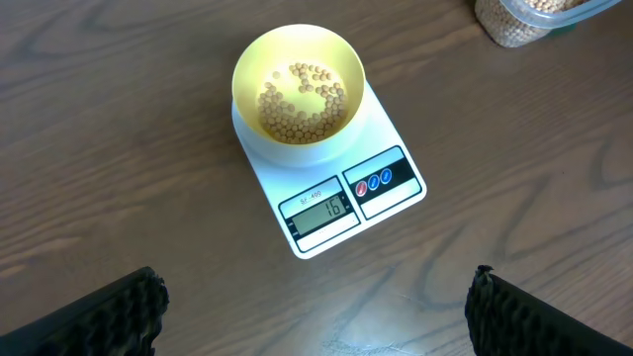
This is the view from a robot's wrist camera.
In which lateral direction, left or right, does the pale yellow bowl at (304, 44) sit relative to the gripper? For alignment with the pale yellow bowl, the direction of travel is left.
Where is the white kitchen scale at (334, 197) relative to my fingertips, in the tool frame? Measured from the fingertips in the gripper frame, the white kitchen scale at (334, 197) lies 0.6 inches to the right, 3.5 inches down and 8.4 inches forward.
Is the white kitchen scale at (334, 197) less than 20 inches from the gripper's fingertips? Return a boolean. true
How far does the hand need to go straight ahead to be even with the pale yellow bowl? Only counting the approach direction, the pale yellow bowl is forward of the fingertip plane by 10.5 inches.
